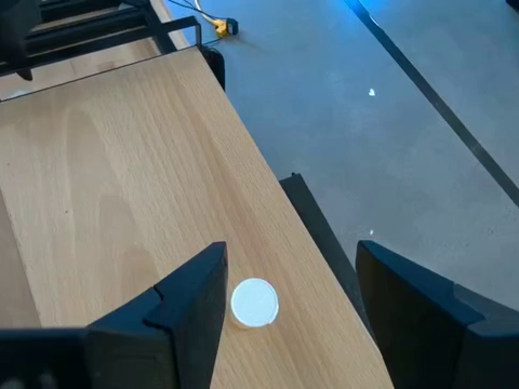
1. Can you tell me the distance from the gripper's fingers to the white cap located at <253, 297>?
0.094 m.
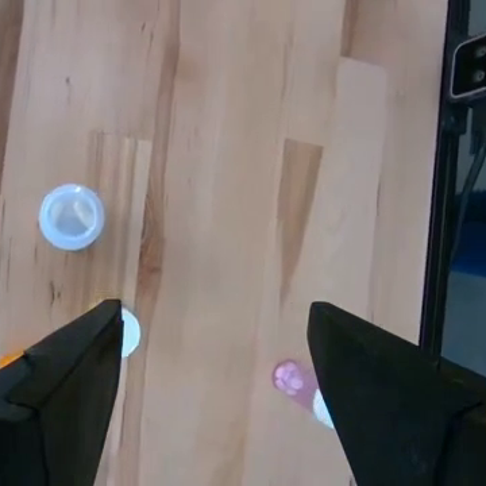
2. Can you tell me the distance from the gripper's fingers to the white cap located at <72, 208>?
0.126 m.
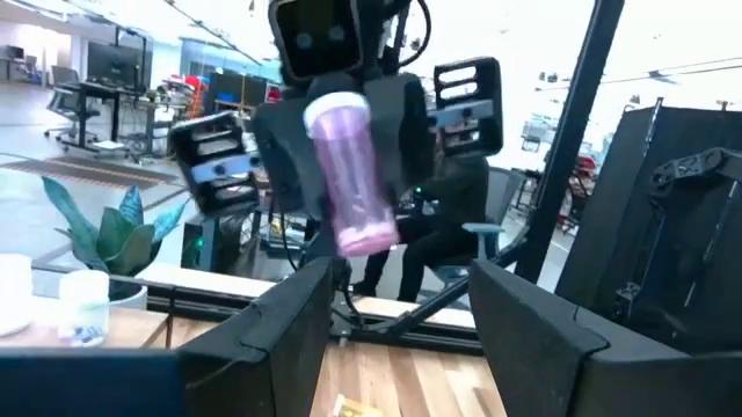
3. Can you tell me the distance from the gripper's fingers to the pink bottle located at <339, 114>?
0.072 m.
